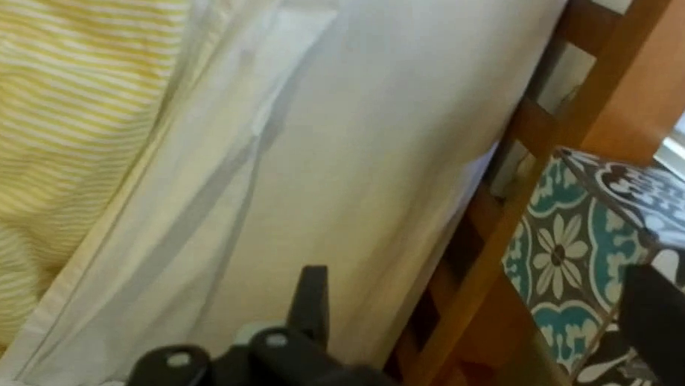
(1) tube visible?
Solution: no
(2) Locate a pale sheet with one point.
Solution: (372, 133)
